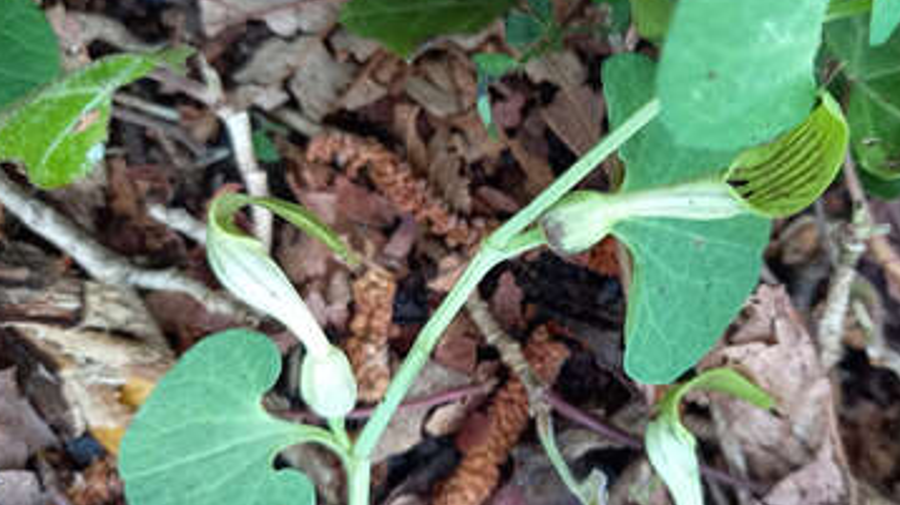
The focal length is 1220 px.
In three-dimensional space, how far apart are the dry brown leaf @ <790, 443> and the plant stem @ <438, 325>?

8 cm

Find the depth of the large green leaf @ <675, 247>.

18 cm

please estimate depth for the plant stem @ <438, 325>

17 cm

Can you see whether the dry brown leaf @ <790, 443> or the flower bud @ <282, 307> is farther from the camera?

the dry brown leaf

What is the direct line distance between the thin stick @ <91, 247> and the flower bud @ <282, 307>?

5 cm

